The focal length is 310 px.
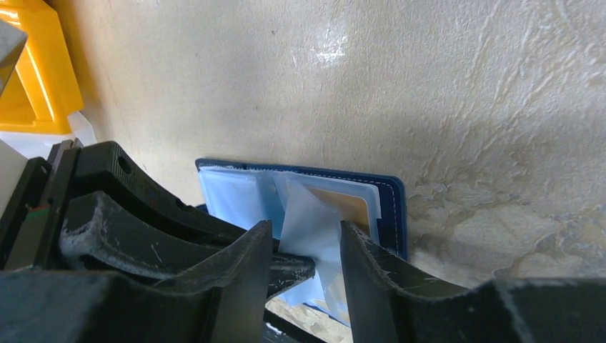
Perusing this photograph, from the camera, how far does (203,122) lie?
0.212 m

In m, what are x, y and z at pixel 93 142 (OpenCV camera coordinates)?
(-0.253, -0.039, 0.361)

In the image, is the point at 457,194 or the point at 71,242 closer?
the point at 71,242

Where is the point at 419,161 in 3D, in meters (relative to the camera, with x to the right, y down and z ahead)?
(0.044, -0.006, 0.123)

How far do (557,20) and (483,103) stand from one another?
1.09 inches

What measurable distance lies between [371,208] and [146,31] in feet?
0.644

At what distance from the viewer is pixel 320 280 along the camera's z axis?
0.183m

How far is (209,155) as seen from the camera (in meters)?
0.223

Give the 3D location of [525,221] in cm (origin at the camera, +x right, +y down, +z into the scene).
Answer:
(7.5, 1.6, 10.6)

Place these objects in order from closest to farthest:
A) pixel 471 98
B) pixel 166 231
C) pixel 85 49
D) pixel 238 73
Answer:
pixel 471 98 → pixel 166 231 → pixel 238 73 → pixel 85 49

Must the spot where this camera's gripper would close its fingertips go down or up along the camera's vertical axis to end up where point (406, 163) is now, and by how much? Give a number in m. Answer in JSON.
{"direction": "up", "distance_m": 0.031}

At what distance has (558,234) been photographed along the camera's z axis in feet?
0.332

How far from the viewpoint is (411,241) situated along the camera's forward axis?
0.140 m

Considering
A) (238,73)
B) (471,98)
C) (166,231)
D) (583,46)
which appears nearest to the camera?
(583,46)

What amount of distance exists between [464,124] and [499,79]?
1.8 centimetres

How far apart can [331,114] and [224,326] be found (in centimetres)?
10.1

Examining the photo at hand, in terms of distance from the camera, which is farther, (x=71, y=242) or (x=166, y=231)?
(x=166, y=231)

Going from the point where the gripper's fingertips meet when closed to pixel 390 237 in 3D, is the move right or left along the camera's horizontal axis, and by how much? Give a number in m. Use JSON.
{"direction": "right", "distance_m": 0.039}

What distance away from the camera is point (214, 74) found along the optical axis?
0.604 ft

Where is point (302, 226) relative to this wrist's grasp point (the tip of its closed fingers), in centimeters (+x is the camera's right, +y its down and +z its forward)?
(-0.2, 0.3, 2.7)

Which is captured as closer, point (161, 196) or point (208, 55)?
point (161, 196)

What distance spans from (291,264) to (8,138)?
0.337 meters

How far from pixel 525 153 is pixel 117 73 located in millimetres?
305

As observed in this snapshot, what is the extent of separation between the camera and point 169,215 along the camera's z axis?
0.426 feet

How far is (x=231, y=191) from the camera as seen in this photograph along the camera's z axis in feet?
0.671

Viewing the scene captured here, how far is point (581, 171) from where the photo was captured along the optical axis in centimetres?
9.1

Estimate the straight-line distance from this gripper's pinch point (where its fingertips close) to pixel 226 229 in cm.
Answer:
3.9
